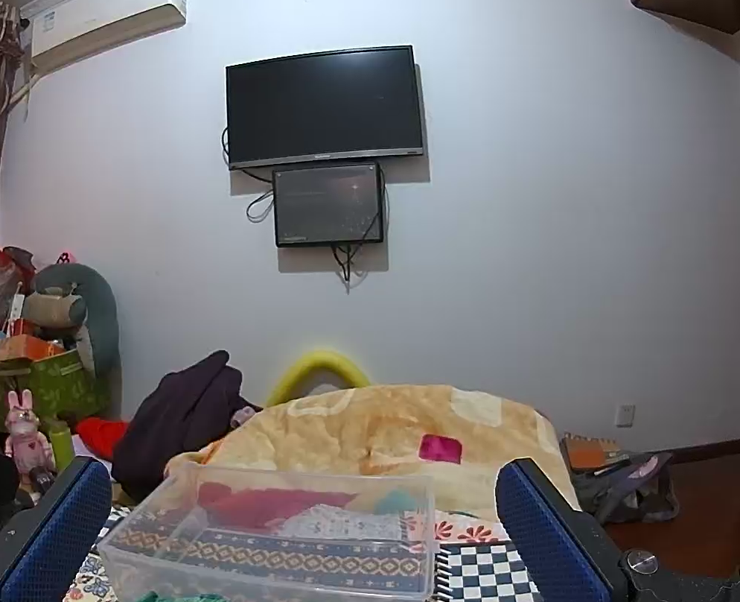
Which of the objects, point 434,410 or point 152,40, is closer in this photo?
point 434,410

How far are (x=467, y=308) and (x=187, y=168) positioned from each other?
1240mm

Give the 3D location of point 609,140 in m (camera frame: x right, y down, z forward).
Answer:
(0.982, -0.651, 1.602)

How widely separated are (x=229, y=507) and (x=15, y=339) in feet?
4.817

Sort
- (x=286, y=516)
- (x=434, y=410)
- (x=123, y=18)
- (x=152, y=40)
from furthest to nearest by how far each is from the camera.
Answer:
(x=152, y=40), (x=123, y=18), (x=434, y=410), (x=286, y=516)

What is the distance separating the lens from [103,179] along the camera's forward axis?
1751 millimetres

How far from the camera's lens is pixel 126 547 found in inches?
11.99

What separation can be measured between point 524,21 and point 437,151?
0.725 meters

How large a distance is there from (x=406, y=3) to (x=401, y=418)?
1.602 meters

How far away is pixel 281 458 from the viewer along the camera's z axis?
883 mm

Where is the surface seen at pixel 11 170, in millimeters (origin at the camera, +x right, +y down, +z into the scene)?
(-1800, -725, 1774)

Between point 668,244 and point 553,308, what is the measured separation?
61.1 centimetres

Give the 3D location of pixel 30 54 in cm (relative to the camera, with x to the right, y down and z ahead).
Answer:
(-159.9, -129.0, 157.5)

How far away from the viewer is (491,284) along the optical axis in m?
1.698

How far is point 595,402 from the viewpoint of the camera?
1.717 metres

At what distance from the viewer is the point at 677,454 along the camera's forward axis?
168.7cm

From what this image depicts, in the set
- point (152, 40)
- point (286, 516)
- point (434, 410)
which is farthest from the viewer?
point (152, 40)

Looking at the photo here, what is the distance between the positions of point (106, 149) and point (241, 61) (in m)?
0.721

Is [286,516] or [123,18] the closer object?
[286,516]

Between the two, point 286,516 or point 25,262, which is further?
point 25,262

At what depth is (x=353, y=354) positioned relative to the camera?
1.761 metres

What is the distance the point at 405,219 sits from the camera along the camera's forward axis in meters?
1.695

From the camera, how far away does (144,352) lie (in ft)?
5.950
